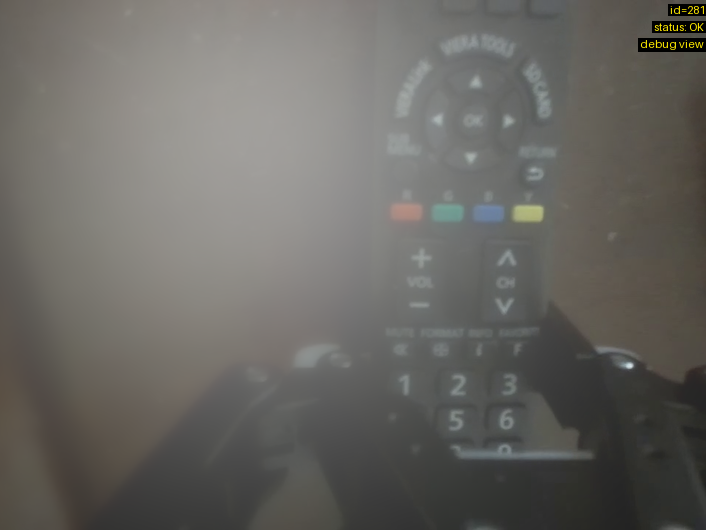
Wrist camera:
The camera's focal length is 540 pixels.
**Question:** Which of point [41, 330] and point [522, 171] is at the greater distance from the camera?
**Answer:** point [41, 330]

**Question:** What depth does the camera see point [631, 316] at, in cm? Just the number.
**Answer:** 18.5

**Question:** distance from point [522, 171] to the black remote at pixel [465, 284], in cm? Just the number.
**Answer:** 3.2

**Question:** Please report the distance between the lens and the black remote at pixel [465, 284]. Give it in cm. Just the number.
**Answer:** 14.4

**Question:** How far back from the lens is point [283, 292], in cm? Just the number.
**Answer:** 17.2

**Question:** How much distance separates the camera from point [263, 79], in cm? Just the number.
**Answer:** 16.2

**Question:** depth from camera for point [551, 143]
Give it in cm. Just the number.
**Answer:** 13.9

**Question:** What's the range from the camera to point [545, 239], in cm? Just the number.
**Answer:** 14.4

